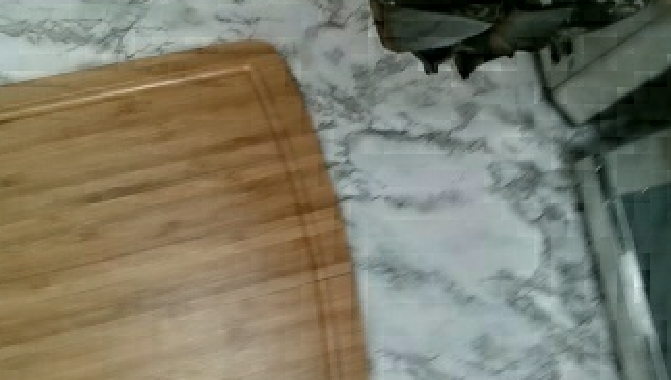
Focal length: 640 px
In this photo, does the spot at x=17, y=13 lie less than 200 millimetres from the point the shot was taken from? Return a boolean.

false

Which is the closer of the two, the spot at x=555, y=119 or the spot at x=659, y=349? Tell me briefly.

The spot at x=659, y=349 is closer.

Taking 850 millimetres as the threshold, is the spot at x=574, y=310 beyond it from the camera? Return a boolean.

false

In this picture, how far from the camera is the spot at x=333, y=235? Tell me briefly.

Maybe 412 millimetres.

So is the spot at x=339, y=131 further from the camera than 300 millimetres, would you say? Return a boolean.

true

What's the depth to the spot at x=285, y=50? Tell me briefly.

I'd estimate 446 millimetres.

